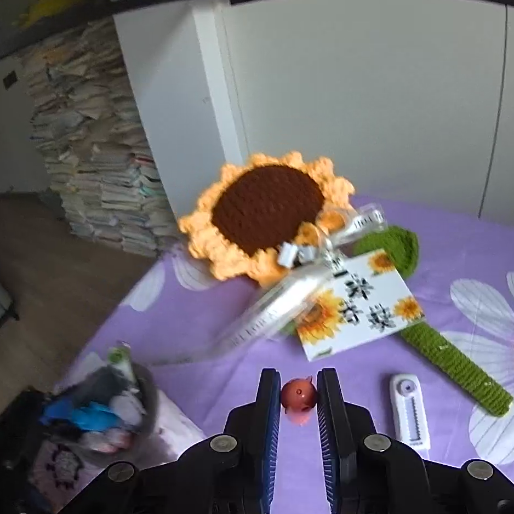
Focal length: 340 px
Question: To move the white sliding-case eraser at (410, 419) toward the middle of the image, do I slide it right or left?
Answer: Left.

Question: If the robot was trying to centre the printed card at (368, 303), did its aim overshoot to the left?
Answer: Yes.

